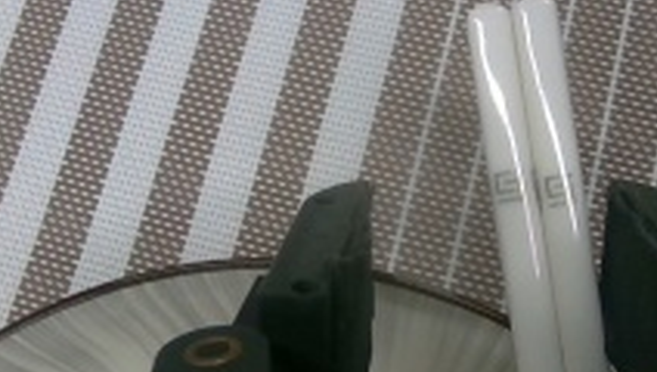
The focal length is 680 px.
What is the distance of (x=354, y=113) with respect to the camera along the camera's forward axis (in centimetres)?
15.3

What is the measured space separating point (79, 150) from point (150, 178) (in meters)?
0.019

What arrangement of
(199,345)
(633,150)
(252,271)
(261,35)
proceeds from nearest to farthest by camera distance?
(199,345) < (252,271) < (633,150) < (261,35)

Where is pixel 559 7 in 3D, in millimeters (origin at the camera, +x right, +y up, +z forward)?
(53, 41, 148)

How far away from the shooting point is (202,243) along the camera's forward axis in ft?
0.507

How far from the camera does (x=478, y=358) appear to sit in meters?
0.113

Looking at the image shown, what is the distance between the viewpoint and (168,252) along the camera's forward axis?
15.6cm

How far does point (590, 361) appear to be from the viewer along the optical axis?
0.078 m

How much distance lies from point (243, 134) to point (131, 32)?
3.8 cm

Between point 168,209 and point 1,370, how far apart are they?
0.047 metres

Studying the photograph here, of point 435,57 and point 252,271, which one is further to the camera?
point 435,57

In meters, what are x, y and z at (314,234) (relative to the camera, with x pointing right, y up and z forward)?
(-0.001, -0.006, 0.085)

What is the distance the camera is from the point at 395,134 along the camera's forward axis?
5.91 inches

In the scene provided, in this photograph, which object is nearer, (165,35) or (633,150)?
(633,150)

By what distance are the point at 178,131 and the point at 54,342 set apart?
0.056 m

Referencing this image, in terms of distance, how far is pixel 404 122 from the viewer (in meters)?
0.150

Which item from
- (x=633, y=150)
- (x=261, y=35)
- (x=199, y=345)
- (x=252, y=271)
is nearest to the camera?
(x=199, y=345)

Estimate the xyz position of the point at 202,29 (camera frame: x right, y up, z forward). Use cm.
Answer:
(-2.9, 3.7, 16.4)

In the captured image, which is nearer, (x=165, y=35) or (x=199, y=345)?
(x=199, y=345)

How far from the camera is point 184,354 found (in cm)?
7.1

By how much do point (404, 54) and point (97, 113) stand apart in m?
0.073

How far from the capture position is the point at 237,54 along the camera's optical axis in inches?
6.36

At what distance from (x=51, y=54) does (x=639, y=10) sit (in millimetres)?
138
